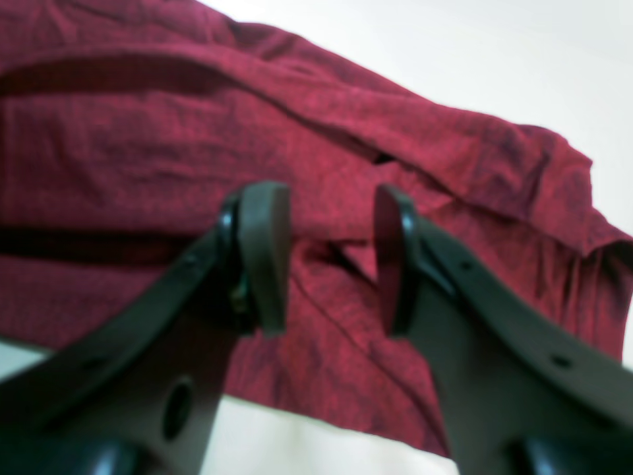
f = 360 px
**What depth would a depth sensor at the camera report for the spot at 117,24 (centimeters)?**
16.6

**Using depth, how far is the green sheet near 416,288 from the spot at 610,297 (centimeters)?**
no green sheet in view

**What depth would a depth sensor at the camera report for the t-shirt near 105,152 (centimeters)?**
15.1

